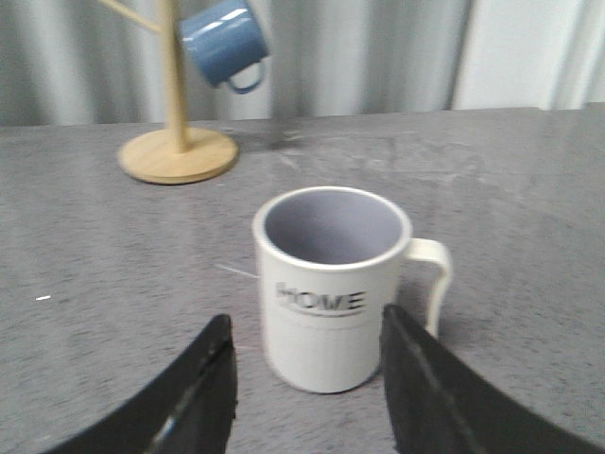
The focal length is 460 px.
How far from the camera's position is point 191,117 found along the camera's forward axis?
0.664 metres

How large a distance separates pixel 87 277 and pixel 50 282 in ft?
0.086

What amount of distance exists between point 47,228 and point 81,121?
27.9cm

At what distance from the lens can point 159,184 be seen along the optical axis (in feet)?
1.609

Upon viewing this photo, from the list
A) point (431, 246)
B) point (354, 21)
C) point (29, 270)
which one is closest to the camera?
point (431, 246)

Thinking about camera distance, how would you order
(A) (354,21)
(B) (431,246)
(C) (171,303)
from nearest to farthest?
(B) (431,246) → (C) (171,303) → (A) (354,21)

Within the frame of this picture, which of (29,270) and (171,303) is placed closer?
(171,303)

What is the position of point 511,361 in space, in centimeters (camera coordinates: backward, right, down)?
(-29.5, 13.4, 9.2)

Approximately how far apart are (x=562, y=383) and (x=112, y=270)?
1.059ft

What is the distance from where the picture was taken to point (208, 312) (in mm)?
330

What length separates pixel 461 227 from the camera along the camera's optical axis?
0.426 metres

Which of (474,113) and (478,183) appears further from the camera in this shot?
(474,113)

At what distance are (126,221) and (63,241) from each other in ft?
0.175

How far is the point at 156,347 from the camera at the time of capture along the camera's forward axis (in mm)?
303

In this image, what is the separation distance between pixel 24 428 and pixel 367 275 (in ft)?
0.668

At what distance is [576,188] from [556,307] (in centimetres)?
20.8

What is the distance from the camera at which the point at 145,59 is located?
620 mm

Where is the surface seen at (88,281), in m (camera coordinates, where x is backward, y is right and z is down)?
(-0.358, -0.161, 0.050)

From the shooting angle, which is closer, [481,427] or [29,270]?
[481,427]

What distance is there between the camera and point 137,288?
351 mm

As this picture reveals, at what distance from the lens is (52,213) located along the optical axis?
44.2 centimetres

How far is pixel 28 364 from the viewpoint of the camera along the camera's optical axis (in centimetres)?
29.1

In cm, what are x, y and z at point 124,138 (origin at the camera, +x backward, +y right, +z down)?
(-59.4, -22.3, -9.8)
